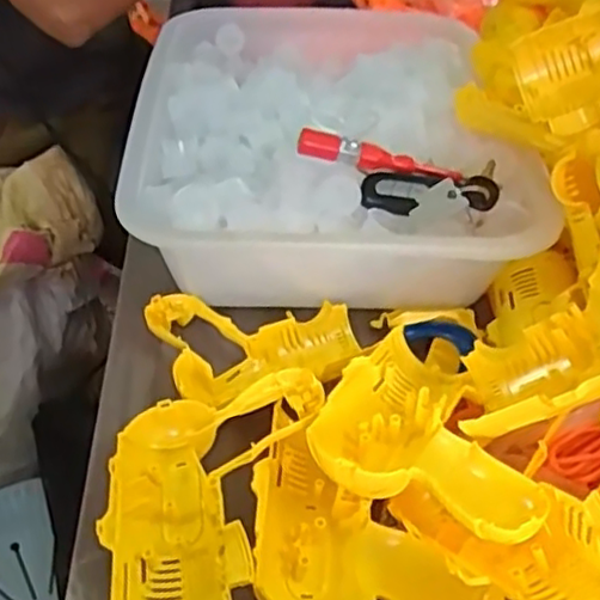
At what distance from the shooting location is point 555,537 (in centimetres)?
37.5

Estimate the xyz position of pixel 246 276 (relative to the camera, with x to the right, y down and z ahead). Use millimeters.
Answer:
(-36, -16, 520)

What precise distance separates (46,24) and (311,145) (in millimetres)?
418

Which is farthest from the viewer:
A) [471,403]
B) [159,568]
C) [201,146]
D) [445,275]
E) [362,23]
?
[362,23]

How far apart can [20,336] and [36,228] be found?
12.1 cm

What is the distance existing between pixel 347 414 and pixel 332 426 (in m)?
0.013

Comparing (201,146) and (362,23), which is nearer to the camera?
(201,146)

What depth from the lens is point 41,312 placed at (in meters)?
0.825

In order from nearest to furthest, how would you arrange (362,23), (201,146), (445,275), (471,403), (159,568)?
(159,568)
(471,403)
(445,275)
(201,146)
(362,23)

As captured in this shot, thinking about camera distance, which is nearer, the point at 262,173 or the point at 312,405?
the point at 312,405

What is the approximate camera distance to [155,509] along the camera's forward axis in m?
0.422

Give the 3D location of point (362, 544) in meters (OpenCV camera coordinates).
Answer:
(0.033, 0.129, 0.408)

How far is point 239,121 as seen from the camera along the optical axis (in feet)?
1.972

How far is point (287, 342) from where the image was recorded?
1.687 ft

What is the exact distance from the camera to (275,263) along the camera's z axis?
500 mm

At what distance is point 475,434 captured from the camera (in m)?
0.407

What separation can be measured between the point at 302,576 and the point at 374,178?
259 mm

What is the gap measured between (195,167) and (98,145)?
545 millimetres

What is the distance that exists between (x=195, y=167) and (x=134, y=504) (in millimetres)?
261

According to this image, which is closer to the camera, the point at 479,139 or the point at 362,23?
the point at 479,139

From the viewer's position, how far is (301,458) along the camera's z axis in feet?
1.446

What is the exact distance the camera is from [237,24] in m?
0.728

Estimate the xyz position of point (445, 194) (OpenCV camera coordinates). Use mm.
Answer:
(94, -69, 498)
